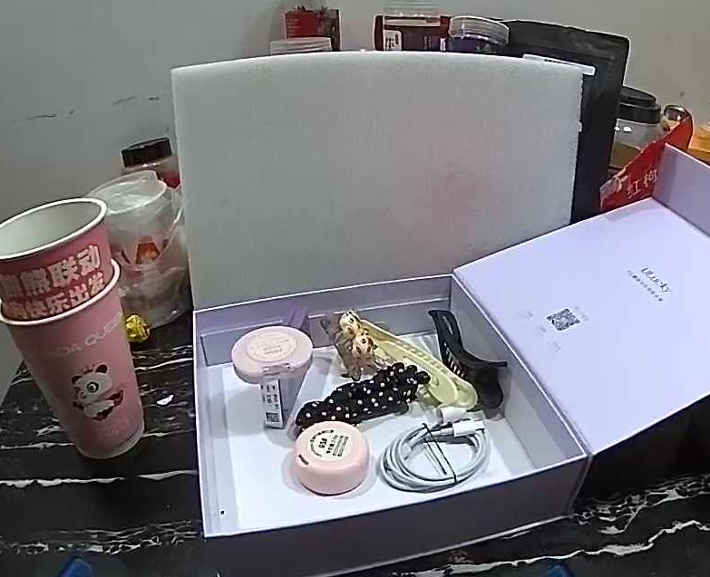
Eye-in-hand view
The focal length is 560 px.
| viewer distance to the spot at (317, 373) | 17.3 in |
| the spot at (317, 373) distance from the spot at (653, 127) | 19.5 in |
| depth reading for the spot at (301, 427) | 14.7 in |
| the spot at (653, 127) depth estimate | 23.0 in |
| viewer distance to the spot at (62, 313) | 11.4 in |
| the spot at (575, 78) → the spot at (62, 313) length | 16.8 in |
